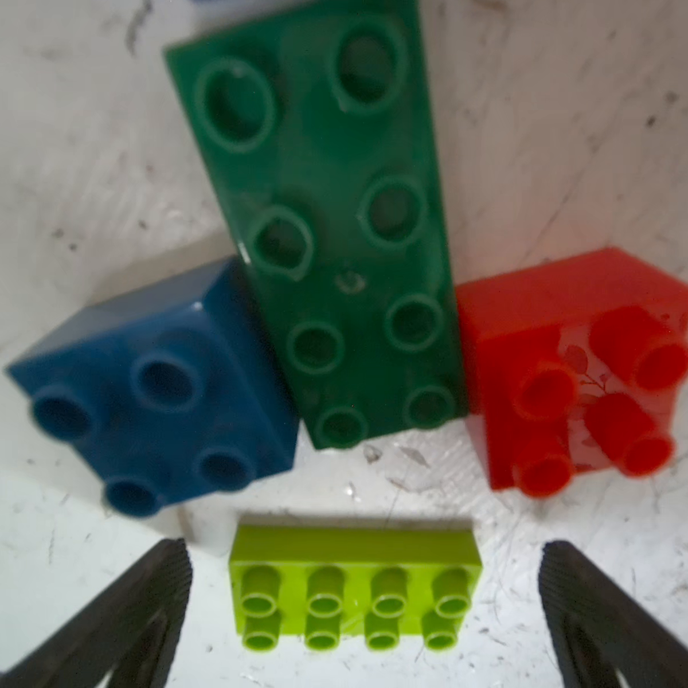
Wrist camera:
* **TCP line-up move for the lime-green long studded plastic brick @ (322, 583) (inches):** left: 0.4 and down: 0.1
